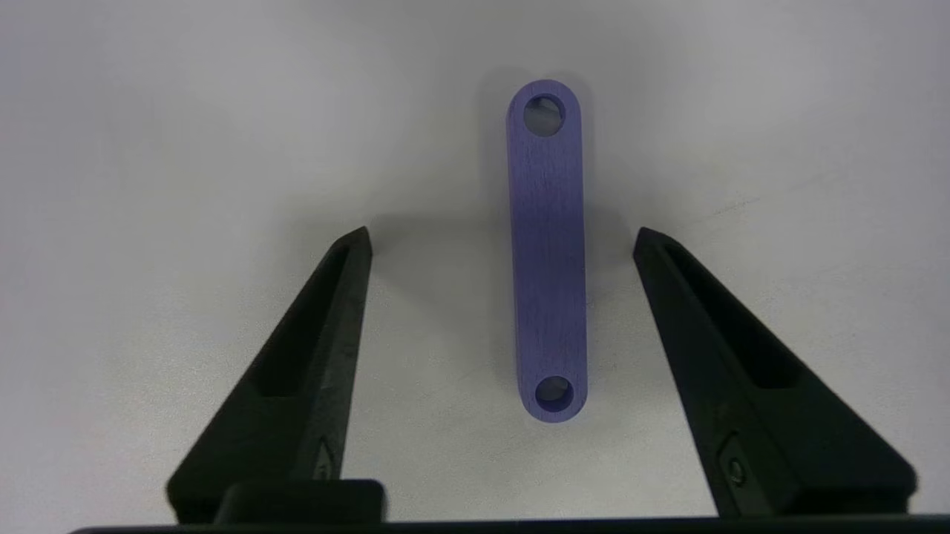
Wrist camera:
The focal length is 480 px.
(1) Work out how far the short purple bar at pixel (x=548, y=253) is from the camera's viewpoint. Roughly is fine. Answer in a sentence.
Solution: The short purple bar at pixel (x=548, y=253) appears at a camera distance of 12 cm.
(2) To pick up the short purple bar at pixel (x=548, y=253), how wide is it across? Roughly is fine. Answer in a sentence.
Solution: To grasp the short purple bar at pixel (x=548, y=253), the gripper must open about 2 cm.
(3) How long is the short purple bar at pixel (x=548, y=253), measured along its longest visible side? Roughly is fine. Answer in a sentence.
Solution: The overall length of the short purple bar at pixel (x=548, y=253) works out to 9 cm.
